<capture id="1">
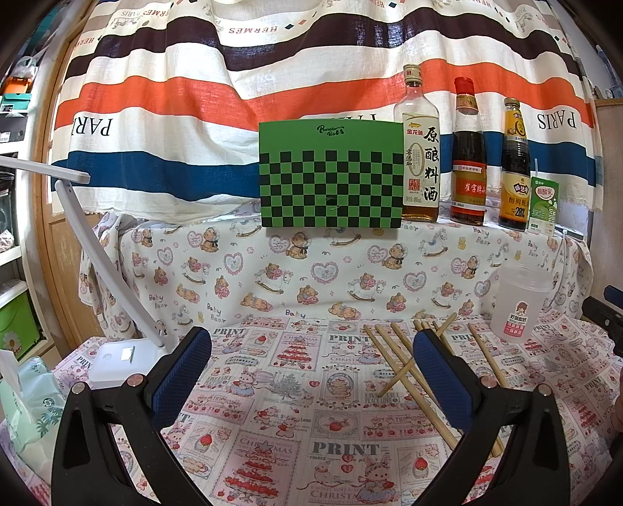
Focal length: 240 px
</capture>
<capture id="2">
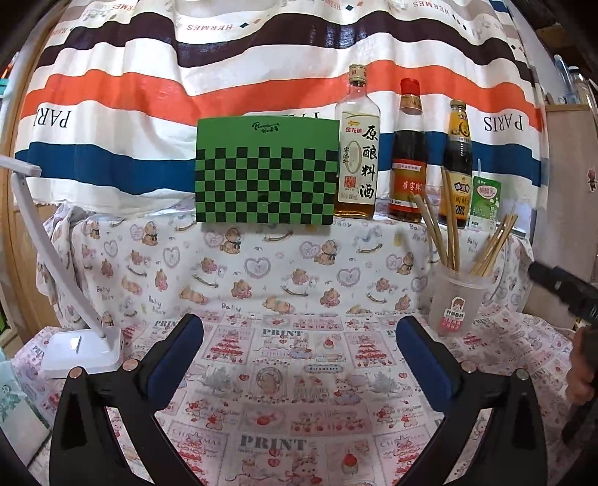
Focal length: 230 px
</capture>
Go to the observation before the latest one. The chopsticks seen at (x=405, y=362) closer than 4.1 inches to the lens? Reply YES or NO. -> NO
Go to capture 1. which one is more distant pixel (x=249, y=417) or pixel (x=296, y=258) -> Pixel (x=296, y=258) is the more distant one.
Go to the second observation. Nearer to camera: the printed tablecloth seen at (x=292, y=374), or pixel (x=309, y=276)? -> The printed tablecloth seen at (x=292, y=374) is the nearer one.
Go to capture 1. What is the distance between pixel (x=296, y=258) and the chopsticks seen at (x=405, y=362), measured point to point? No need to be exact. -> Approximately 8 inches.
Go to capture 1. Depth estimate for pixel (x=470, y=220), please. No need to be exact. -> 12 inches.
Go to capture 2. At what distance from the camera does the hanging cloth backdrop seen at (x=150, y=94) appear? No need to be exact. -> 9 inches.
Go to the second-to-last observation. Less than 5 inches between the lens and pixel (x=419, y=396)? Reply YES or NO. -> NO
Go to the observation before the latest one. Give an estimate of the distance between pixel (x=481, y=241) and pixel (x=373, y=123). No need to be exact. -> ~9 inches
